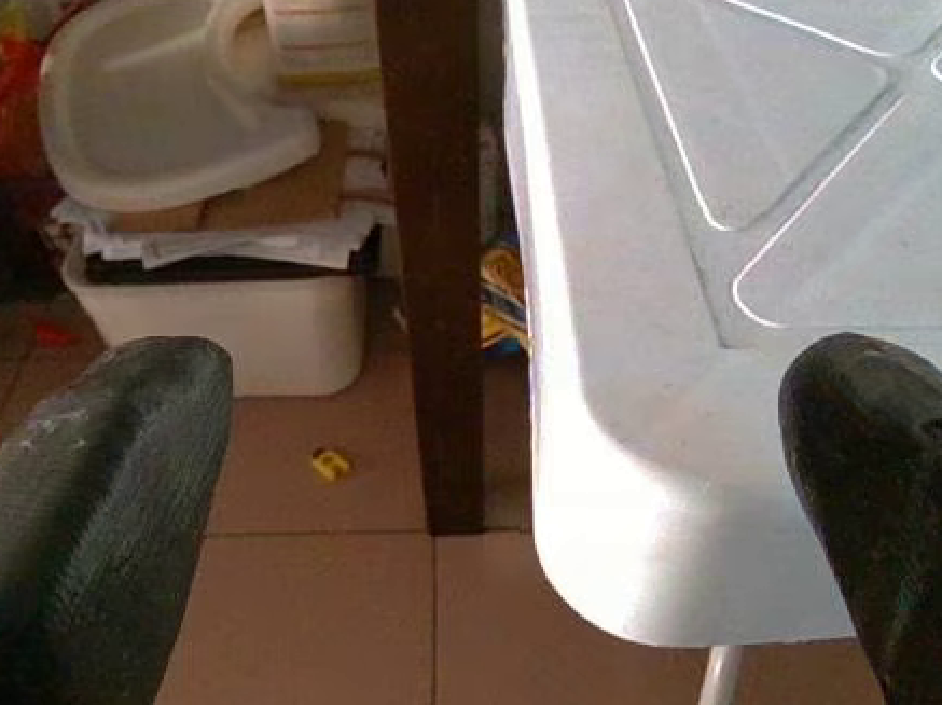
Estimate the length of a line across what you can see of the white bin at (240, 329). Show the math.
True size ≈ 30.3 cm
Edge pixels: (91, 315), (363, 341)
Apparent size = sqrt((363 - 91)^2 + (341 - 315)^2) = 273 px
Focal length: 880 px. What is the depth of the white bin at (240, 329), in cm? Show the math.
Depth = focal length * true size / apparent size = 880 * 30.3 / 273 = 97.7 cm
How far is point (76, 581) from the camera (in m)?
0.062
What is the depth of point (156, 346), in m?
0.091
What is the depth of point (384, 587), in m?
0.896
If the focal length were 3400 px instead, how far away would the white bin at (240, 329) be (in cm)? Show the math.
Depth = focal length * true size / apparent size = 3400 * 30.3 / 273 = 377.4 cm
